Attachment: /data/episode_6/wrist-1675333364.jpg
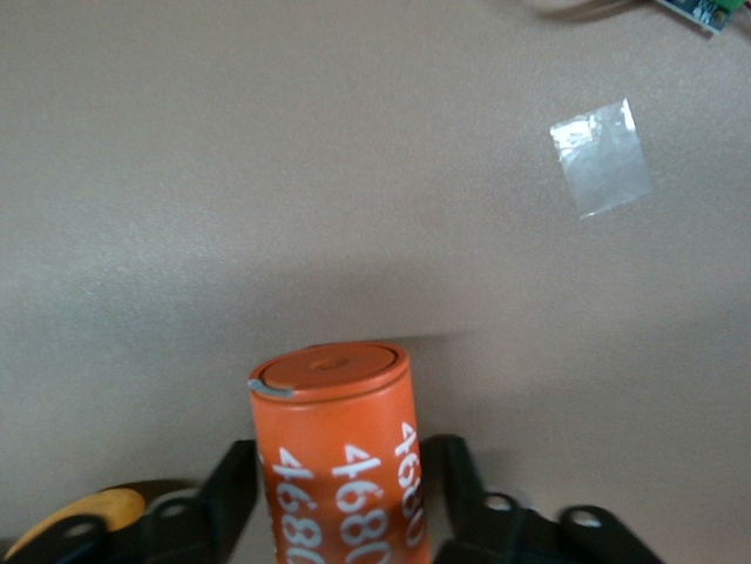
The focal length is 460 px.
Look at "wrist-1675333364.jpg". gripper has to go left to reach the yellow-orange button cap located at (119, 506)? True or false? true
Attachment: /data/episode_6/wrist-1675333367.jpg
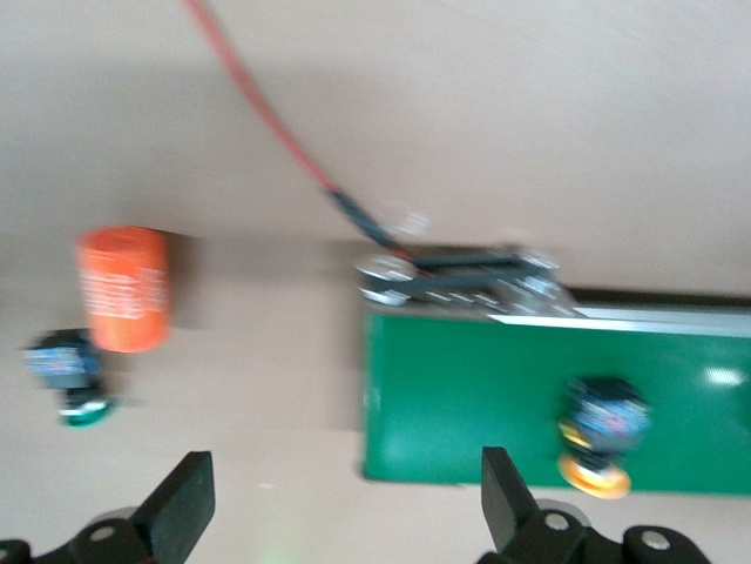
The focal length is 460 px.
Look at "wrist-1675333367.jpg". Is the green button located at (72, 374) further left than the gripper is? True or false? true
